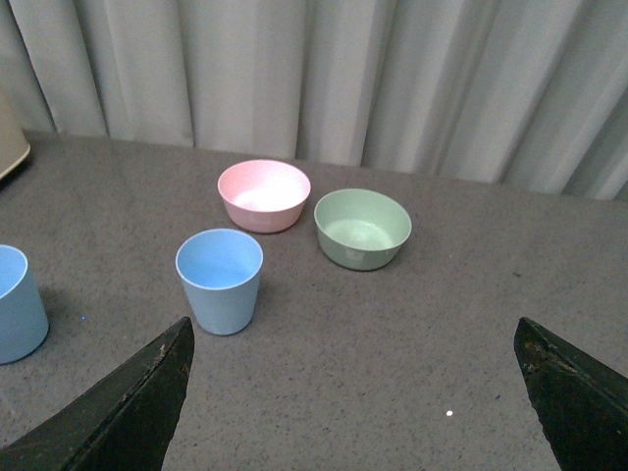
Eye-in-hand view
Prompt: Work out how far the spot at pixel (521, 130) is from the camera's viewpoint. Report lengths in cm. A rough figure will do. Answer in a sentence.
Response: In camera coordinates, the spot at pixel (521, 130) has a depth of 63 centimetres.

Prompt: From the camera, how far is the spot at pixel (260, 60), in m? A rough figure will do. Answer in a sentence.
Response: The camera is separated from the spot at pixel (260, 60) by 0.55 metres.

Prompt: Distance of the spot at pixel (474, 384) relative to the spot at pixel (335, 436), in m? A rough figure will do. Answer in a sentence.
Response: The straight-line distance between the spot at pixel (335, 436) and the spot at pixel (474, 384) is 0.15 metres.

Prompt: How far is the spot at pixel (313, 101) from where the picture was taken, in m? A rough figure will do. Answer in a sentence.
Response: Seen from the camera, the spot at pixel (313, 101) lies at a depth of 0.62 metres.

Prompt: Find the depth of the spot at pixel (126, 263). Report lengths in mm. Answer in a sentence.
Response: The estimated depth of the spot at pixel (126, 263) from the camera is 441 millimetres.

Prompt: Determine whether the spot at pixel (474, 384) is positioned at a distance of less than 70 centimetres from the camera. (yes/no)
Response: yes

